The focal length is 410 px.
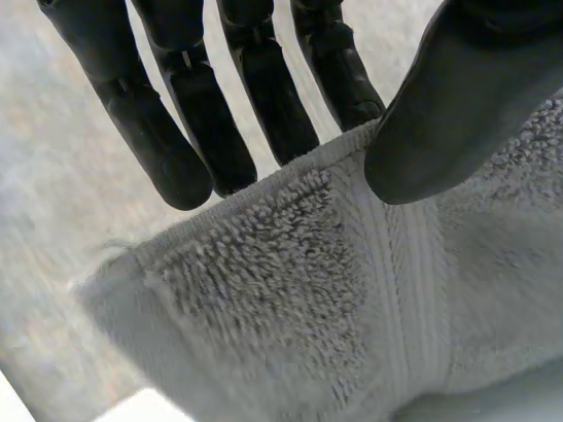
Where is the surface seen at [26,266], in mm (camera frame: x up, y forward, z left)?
(-73, 552, 340)

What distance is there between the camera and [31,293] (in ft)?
1.816

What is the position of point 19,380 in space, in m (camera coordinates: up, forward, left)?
(-0.224, 0.551, 0.347)

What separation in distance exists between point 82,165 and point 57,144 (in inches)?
1.66

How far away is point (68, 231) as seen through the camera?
22.15 inches

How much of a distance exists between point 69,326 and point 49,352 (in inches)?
1.61

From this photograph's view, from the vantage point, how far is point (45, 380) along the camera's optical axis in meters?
0.559

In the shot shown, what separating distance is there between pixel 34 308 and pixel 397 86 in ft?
2.106

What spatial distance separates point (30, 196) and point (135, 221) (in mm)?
137

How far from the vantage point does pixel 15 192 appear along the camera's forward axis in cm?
54.8

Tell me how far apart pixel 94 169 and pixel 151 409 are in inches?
12.83

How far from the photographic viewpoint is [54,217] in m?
0.558

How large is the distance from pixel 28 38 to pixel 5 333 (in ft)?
1.295

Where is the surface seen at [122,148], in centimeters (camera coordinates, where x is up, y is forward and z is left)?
(8.8, 57.7, 22.3)

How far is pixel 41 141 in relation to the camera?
0.554 meters

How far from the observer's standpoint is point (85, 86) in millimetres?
566

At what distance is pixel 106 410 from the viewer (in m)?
0.575

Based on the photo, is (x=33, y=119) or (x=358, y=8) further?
(x=358, y=8)

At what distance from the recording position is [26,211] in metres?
0.551

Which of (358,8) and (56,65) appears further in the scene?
(358,8)
